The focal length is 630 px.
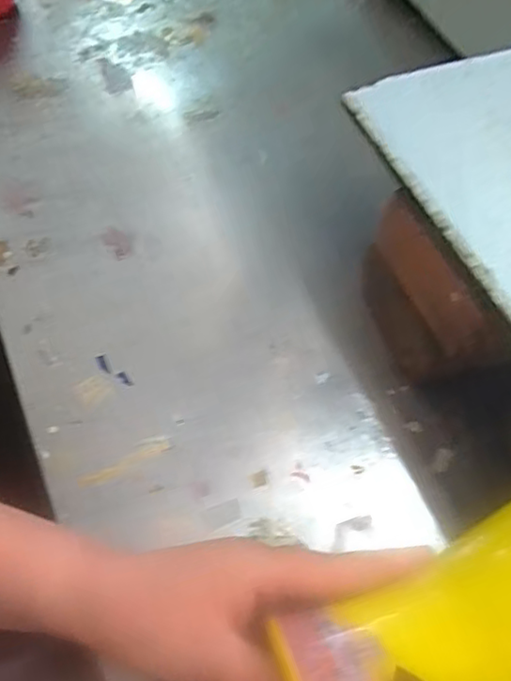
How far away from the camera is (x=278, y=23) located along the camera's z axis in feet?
2.563

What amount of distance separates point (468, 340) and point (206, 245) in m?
0.245

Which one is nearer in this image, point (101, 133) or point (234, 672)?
point (234, 672)

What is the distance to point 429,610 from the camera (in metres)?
0.245

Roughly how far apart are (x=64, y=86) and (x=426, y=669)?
67.2cm

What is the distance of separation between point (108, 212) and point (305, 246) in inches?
7.35

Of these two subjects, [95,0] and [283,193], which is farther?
[95,0]

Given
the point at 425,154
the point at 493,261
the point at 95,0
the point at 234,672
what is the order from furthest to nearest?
the point at 95,0, the point at 425,154, the point at 493,261, the point at 234,672

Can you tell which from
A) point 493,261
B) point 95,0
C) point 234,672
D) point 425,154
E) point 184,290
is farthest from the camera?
point 95,0

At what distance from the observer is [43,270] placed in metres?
0.549

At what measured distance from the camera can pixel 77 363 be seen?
49.3 cm

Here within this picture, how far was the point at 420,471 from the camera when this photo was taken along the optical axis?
1.535 feet

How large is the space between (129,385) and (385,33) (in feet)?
1.718

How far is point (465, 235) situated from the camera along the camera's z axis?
425mm

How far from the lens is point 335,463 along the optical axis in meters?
0.466

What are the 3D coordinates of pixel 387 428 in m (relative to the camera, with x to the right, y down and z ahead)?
(0.098, 0.069, 0.488)

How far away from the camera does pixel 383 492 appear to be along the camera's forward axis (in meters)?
0.453

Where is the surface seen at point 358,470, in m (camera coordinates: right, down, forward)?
(0.073, 0.096, 0.463)

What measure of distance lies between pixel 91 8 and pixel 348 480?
64.6 cm

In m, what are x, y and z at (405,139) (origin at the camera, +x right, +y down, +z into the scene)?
(0.101, -0.137, 0.470)

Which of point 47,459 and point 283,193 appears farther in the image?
point 283,193

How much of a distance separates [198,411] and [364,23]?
0.523m

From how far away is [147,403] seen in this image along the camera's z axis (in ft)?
1.563
